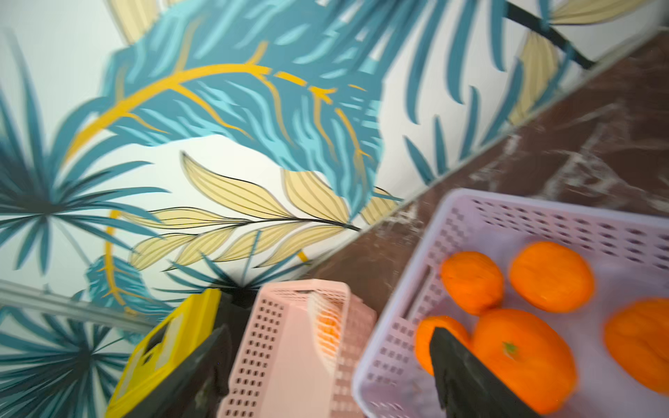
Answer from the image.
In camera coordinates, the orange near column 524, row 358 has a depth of 19.7cm.
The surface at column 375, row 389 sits 26.9cm from the camera.
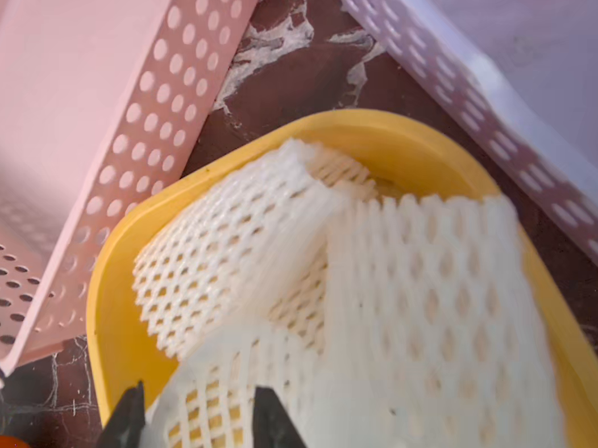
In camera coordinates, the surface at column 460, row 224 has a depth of 12.0cm.
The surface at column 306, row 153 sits 13.4cm from the camera.
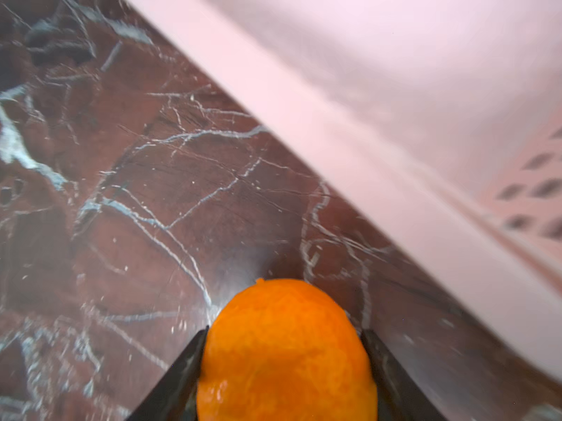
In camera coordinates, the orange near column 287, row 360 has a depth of 6.8cm.
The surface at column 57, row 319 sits 15.4cm from the camera.
